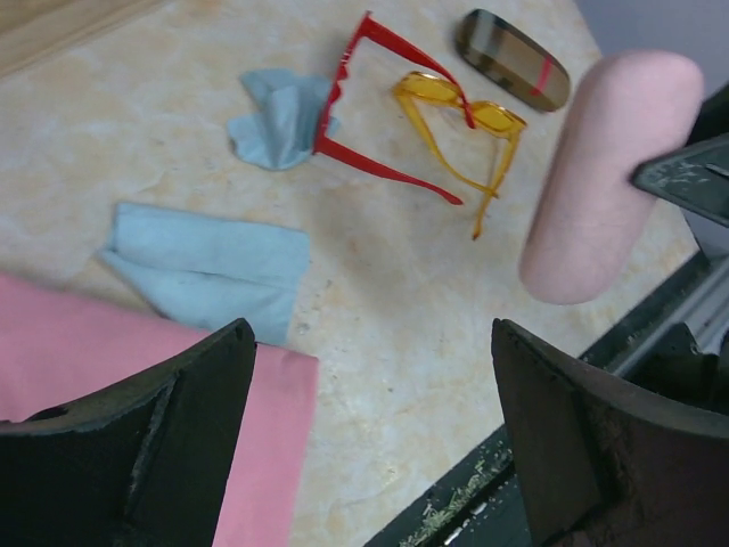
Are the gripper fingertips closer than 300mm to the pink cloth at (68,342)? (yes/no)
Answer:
Yes.
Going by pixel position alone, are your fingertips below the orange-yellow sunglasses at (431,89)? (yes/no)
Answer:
Yes.
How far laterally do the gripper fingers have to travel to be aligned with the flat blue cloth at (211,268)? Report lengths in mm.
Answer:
Best guess: 117mm left.
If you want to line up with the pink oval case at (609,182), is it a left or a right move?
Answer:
I'd say right.
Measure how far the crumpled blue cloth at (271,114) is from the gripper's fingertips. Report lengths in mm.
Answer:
It measures 268mm.
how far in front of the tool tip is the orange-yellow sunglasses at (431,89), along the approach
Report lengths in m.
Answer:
Still 0.333m.
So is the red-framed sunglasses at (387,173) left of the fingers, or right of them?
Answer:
Easy: right.
